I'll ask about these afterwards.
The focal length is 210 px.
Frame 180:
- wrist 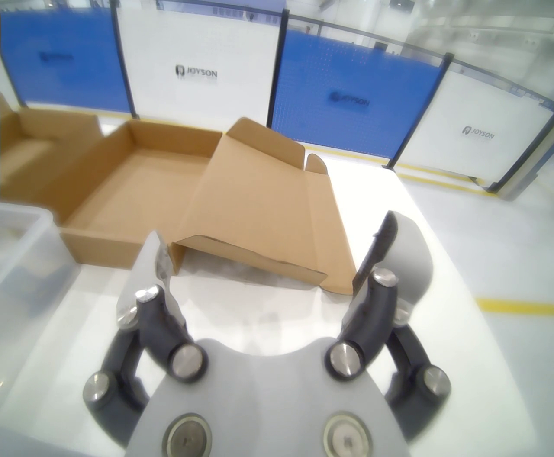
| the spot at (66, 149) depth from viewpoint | 38 centimeters. |
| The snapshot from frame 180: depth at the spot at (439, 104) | 201 centimeters. |
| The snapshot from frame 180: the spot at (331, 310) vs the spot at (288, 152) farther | The spot at (288, 152). |
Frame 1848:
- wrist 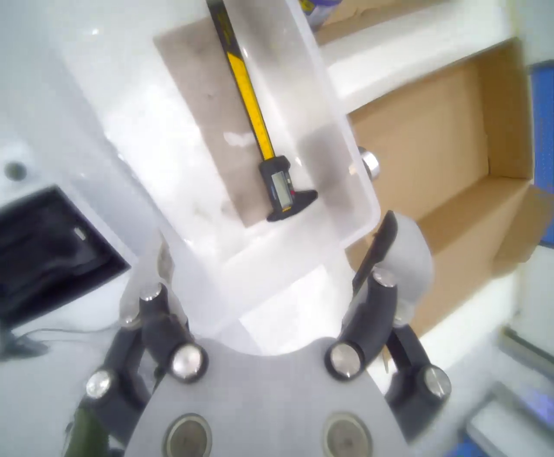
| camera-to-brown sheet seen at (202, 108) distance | 22 centimeters. |
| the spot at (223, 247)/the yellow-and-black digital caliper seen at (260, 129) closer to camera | The yellow-and-black digital caliper seen at (260, 129). |
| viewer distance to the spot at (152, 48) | 19 centimeters. |
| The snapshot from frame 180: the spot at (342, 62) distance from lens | 180 centimeters. |
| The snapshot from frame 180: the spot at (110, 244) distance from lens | 24 centimeters. |
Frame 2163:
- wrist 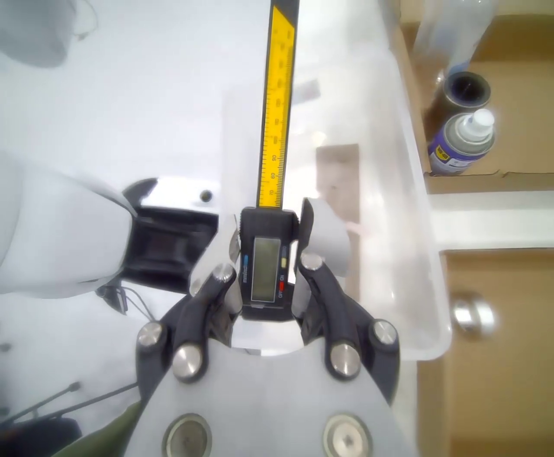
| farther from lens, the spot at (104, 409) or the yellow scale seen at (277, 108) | The spot at (104, 409). |
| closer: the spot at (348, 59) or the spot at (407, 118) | The spot at (407, 118). |
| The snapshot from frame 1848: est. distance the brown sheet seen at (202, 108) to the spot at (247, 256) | 18 centimeters. |
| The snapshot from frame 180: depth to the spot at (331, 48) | 174 centimeters. |
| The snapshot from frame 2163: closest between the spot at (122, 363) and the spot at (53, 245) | The spot at (53, 245). |
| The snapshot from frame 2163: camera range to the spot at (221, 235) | 11 centimeters. |
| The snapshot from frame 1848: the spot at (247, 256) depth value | 27 centimeters. |
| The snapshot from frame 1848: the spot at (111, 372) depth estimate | 6 centimeters. |
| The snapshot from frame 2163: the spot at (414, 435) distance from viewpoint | 21 centimeters. |
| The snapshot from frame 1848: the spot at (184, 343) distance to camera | 6 centimeters. |
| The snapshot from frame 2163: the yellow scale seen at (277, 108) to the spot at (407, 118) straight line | 20 centimeters. |
